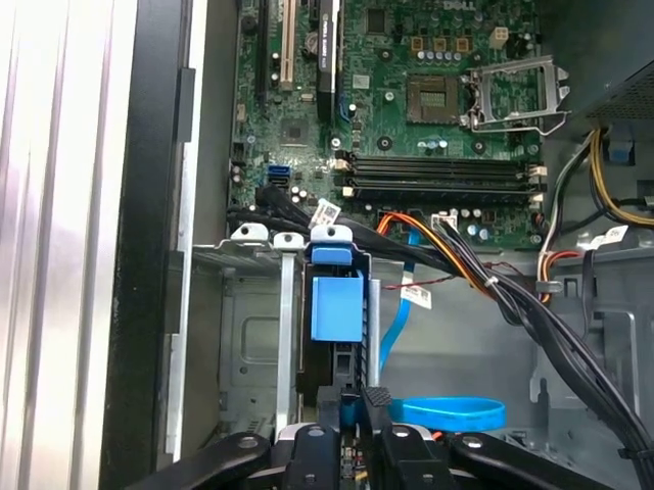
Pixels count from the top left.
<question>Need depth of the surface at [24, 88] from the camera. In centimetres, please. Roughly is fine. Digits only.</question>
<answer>34</answer>
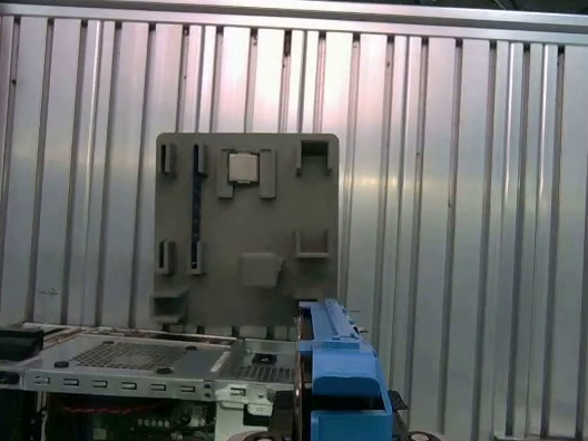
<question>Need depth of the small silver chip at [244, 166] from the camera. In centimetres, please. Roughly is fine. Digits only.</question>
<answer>50</answer>
